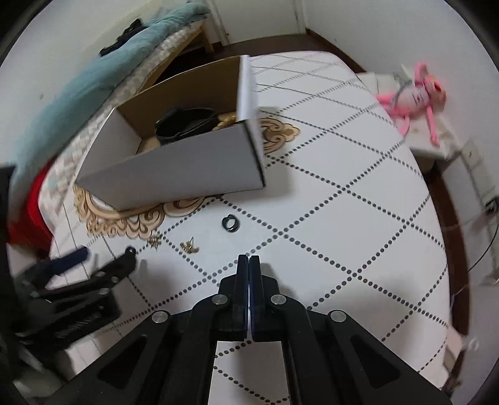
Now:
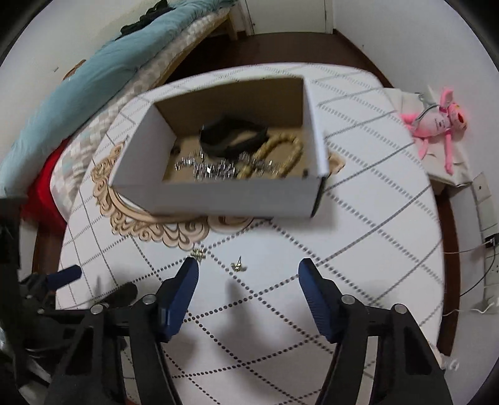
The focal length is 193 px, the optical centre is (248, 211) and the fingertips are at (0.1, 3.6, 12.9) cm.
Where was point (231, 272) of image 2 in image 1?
[184, 255]
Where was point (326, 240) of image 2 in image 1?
[283, 208]
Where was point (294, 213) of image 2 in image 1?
[242, 183]
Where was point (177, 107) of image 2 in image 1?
[136, 108]
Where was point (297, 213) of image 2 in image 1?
[245, 182]
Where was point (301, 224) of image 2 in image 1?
[253, 196]
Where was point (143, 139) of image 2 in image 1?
[106, 138]
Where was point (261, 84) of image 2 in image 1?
[204, 70]
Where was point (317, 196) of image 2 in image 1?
[254, 154]
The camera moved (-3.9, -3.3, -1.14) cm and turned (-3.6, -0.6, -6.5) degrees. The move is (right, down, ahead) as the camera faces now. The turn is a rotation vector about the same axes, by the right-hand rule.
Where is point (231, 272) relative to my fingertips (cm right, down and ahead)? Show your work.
Same point in image 1: (184, 255)
Lens distortion: small
Without the rotation = (184, 255) rotated by (3.6, 0.6, 6.5) degrees = (183, 235)
Parallax in x = 183 − 231 = -48 px
Pixels from centre = 183 − 248 = -65 px
Depth = (focal length × move right − pixels from centre × move ahead) ÷ parallax = (193 × (-3.9) − (-65) × (-1.14)) ÷ (-48) = (-752.7 − 74.1) ÷ (-48) = -826.8 ÷ (-48) = 17.2 cm
Right of the camera ≈ -1.6 cm
Down from the camera ≈ 5.6 cm
Offset = (right, down, depth) − fingertips = (-1.6, 5.6, 17.2) − (0.1, 3.6, 12.9) = (-1.7, 2.0, 4.3) cm
Would closing now pinch that exact spot? no
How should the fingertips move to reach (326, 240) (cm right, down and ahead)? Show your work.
Same point in image 1: (283, 208)
Lens distortion: too large to triangulate
Estimated depth ≈ 15.6 cm
Right of the camera ≈ 6.7 cm
Down from the camera ≈ 2.5 cm
Offset = (right, down, depth) − fingertips = (6.7, 2.5, 15.6) − (0.1, 3.6, 12.9) = (6.6, -1.1, 2.7) cm
Would closing now pinch that exact spot? no
